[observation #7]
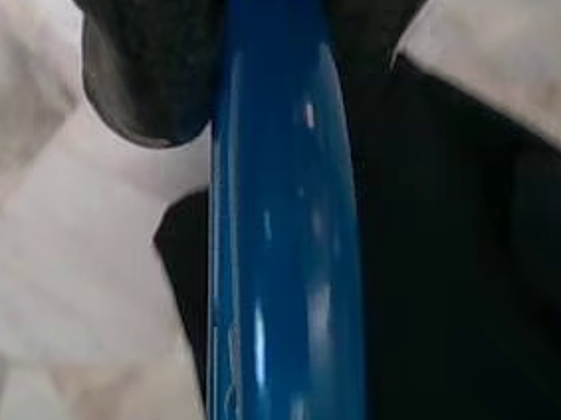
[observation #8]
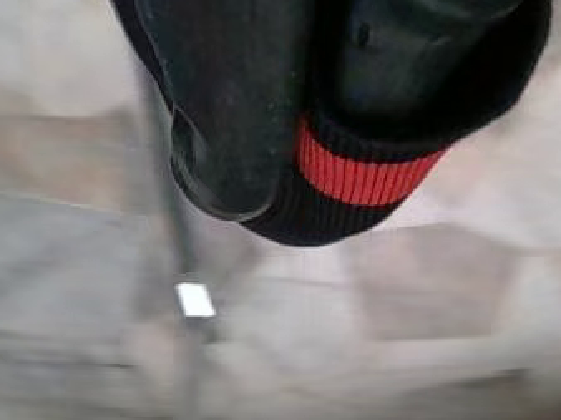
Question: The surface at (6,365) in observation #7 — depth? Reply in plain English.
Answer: Estimated at 102.5 centimetres.

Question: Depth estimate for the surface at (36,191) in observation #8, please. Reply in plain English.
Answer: Around 92.6 centimetres.

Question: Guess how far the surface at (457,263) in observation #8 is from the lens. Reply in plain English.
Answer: 102.5 centimetres or so.

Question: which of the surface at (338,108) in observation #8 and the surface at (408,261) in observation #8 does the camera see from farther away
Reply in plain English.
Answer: The surface at (408,261) in observation #8, it's more distant.

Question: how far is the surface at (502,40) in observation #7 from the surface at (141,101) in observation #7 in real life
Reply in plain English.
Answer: About 87.3 centimetres.

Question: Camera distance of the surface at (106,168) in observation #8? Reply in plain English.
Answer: Depth: 90.7 centimetres.

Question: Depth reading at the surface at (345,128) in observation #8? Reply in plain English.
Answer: The depth is 6.6 centimetres.

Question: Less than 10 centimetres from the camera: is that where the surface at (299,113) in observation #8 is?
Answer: Yes.

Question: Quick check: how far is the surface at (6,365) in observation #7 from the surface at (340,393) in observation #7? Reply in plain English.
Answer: Close to 104.8 centimetres.

